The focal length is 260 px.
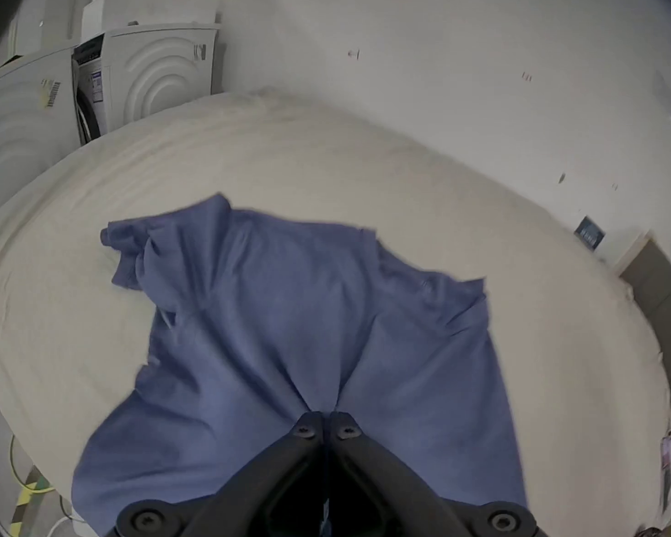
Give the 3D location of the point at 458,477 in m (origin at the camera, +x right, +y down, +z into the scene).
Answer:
(0.102, 0.163, 0.146)

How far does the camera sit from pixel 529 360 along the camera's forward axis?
26.0 centimetres

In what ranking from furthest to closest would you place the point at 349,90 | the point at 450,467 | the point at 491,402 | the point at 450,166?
the point at 349,90 → the point at 450,166 → the point at 491,402 → the point at 450,467

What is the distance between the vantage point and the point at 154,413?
130 mm

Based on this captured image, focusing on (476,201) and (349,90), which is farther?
(349,90)

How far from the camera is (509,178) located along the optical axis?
0.905 metres

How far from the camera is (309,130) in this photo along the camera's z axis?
61.8 cm

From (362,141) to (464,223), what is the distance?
366 millimetres

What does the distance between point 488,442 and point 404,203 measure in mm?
373

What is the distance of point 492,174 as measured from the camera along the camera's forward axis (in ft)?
3.039

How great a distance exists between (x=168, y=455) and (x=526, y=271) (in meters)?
0.573

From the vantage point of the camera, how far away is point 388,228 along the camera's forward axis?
0.361 m

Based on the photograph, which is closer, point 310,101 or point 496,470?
point 496,470

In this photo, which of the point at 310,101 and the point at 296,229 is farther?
the point at 310,101

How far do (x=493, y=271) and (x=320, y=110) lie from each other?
0.821 m

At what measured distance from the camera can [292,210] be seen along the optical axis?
33.7cm

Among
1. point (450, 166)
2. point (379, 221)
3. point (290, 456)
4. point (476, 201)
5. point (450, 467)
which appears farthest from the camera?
point (450, 166)

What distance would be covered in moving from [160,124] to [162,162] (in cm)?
29.0

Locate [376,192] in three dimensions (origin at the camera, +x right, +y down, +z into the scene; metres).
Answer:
(0.070, -0.131, 0.432)

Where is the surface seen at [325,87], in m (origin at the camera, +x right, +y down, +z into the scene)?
(-0.033, -0.774, 0.941)

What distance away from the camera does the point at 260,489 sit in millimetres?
49

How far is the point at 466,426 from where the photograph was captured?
179 mm

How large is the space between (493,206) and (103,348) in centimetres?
79.6
